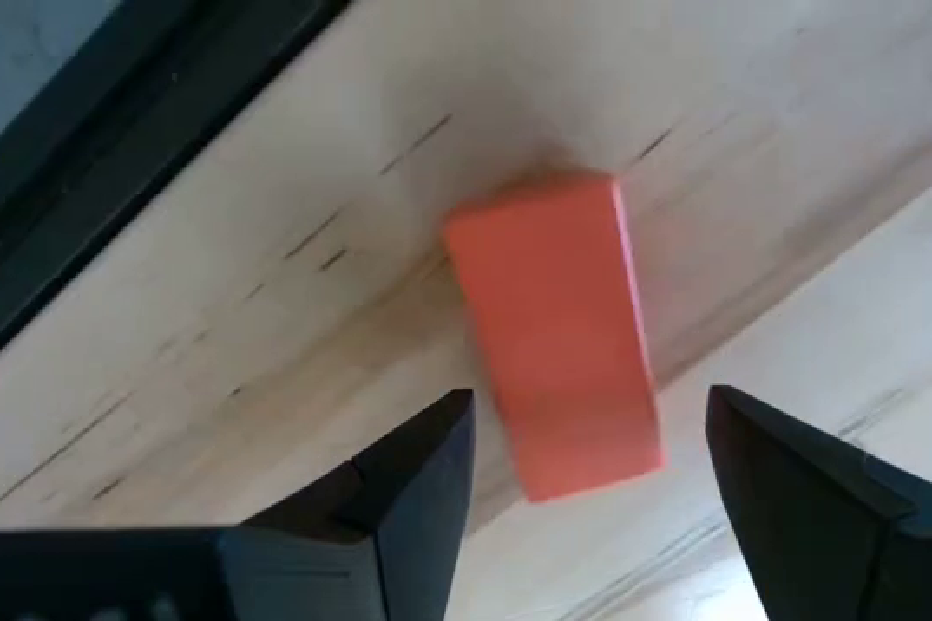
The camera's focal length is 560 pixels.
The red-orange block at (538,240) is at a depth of 9 centimeters.
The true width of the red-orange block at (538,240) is 3 centimeters.
